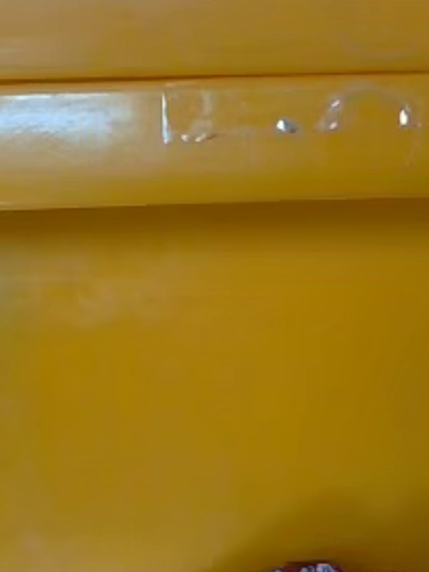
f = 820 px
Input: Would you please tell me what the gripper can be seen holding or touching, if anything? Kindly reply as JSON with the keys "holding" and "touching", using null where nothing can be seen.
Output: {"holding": null, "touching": null}
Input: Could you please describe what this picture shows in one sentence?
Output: It is a close view of a smooth yellow-orange surface with a raised horizontal band near the top, a shiny clear patch on that band, and a small part of a dark reddish object at the bottom edge.
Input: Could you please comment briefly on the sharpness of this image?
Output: Rather soft and slightly blurry
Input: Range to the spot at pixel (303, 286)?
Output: 17.3 centimeters
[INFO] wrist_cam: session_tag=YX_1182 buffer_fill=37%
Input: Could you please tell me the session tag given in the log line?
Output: YX_1182
